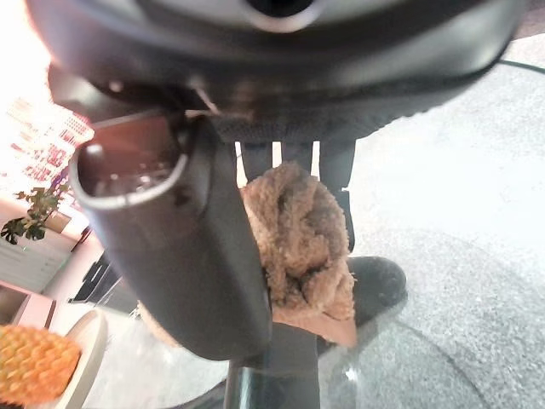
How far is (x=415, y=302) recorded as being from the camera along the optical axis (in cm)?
42.4

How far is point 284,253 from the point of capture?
0.264 feet

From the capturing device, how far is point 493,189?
0.463 m

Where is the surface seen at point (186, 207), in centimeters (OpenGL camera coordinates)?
(-1.8, 0.1, -5.4)

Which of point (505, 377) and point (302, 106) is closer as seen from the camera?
point (302, 106)

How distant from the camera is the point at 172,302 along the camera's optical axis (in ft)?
0.221

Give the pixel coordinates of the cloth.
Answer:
(301, 247)

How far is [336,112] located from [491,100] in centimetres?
73.7

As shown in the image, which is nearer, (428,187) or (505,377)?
(505,377)

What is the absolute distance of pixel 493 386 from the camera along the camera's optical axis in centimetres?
31.7

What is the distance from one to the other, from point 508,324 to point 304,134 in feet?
1.451

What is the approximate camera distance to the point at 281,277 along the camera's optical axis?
0.265ft

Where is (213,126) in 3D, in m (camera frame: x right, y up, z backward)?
(-0.014, 0.022, -0.064)

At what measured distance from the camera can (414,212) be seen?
1.726 ft

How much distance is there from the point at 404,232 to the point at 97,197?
1.810 ft

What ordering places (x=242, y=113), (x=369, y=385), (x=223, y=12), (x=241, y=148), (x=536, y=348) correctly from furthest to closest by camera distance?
(x=369, y=385)
(x=536, y=348)
(x=241, y=148)
(x=242, y=113)
(x=223, y=12)

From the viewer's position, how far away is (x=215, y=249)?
6.2cm

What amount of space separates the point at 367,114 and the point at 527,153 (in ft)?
1.982
